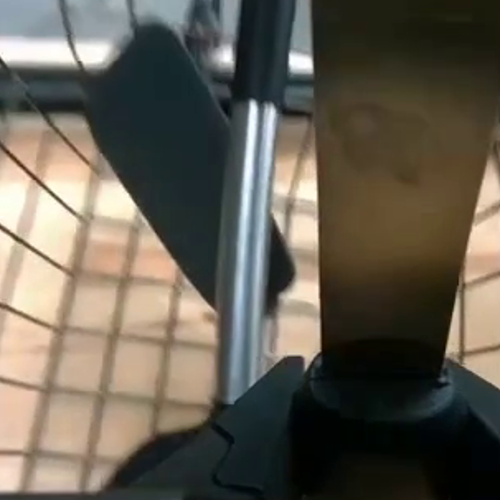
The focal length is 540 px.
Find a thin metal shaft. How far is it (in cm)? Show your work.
Location: (253, 137)
Endpoints: (220, 250), (266, 253)
Span in the image = √((266 - 220)² + (253 - 250)²) = 46 px
Physical span ≈ 1.5 cm
Depth = focal length · physical span / span in the image = 540 · 1.5 / 46 = 17.6 cm
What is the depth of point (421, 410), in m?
0.080
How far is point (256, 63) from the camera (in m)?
0.170
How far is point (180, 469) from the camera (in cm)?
6.2
